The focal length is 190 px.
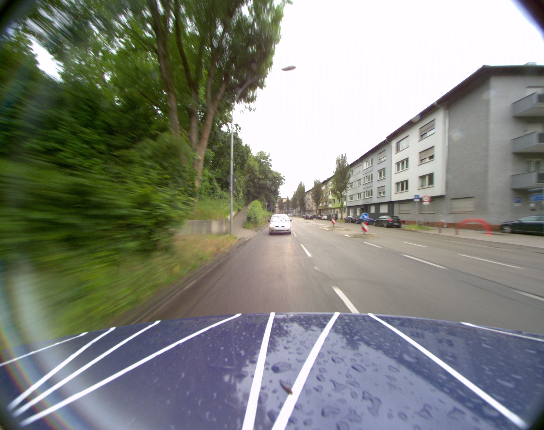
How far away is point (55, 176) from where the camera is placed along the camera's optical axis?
9136 mm

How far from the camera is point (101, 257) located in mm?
3122

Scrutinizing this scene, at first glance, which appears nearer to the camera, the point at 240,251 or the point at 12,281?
the point at 12,281

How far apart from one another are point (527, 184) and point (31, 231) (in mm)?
25916

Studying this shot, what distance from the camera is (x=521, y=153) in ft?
50.9

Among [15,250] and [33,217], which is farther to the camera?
[33,217]

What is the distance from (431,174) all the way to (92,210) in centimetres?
3031

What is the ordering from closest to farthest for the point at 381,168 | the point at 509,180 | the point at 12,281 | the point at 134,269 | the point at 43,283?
the point at 12,281
the point at 43,283
the point at 134,269
the point at 509,180
the point at 381,168

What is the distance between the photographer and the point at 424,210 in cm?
2318

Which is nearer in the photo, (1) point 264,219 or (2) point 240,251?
(2) point 240,251

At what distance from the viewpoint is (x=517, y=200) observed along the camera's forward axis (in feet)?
51.3

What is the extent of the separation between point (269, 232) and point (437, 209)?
1893cm

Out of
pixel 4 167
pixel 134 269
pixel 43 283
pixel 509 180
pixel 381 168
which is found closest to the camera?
pixel 43 283

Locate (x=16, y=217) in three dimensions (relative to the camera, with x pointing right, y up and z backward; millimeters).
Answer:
(-3390, 0, -2521)

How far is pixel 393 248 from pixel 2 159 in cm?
1815

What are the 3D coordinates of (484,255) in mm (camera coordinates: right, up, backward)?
(7635, -1394, -6896)

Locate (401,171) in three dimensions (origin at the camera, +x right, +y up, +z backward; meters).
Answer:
(17.99, 6.32, -26.69)

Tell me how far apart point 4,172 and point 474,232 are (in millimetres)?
27924

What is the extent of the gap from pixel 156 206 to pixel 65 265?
2.13 meters

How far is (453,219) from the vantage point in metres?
19.1

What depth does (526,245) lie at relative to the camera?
32.2 ft

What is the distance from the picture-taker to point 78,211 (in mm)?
3343

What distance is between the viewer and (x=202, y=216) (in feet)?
35.8
